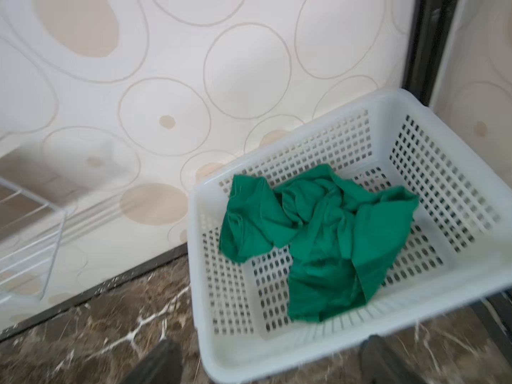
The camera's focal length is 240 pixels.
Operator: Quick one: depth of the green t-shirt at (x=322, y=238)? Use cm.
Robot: 33.6 centimeters
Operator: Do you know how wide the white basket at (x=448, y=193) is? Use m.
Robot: 0.352 meters
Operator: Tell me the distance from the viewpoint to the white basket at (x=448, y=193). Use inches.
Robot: 11.6 inches
